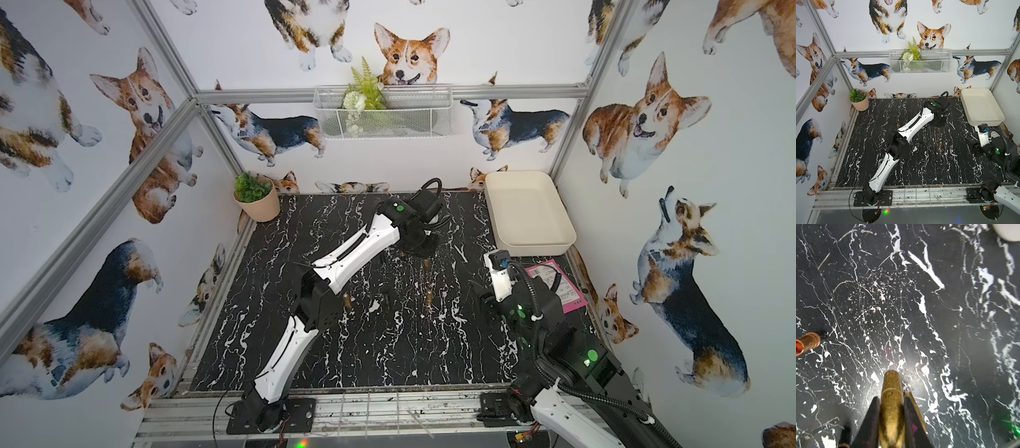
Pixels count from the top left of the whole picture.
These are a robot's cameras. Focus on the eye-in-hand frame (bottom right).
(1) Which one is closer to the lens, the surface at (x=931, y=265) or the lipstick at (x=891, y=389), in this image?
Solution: the lipstick at (x=891, y=389)
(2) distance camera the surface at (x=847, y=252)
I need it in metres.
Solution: 0.172 metres
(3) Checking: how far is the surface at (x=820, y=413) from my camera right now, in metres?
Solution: 0.200 metres
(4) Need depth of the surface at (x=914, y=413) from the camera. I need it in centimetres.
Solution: 7.7 centimetres
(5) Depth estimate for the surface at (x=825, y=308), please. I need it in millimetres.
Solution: 177 millimetres
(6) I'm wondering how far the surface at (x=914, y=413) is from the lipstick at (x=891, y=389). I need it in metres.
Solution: 0.028 metres
